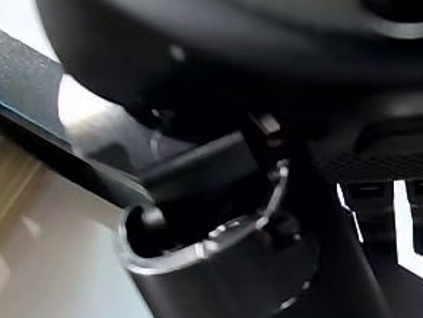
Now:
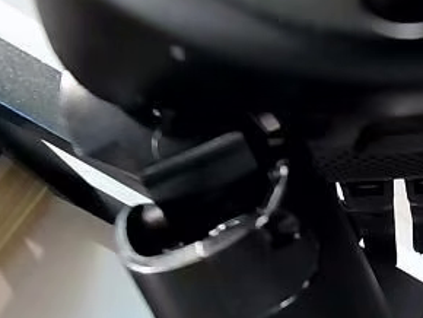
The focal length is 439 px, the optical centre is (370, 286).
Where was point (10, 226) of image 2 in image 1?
[5, 204]
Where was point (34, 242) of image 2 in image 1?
[30, 220]
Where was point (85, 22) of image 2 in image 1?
on the gripper
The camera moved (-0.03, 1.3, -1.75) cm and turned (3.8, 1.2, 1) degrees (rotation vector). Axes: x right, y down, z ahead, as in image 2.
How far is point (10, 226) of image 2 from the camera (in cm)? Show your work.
Match in image 1: (5, 204)
Lens distortion: small
Corrected for the turn = (5, 204) rotated by (-3.8, -1.2, -1) degrees = (-8, 239)
Disparity in x = -8 - 10 = -18 px
Pixels from centre = -8 - 370 = -378 px
Depth = (focal length * move right - pixels from centre * move ahead) / disparity = (439 * (-0.03) - (-378) * (-1.75)) / (-18) = (-13.17 - 661.5) / (-18) = -674.67 / (-18) = 37.5 cm
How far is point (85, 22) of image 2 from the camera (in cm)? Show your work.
Match in image 1: it moves with the camera, so can't triangulate
Estimated depth ~ 4.5 cm
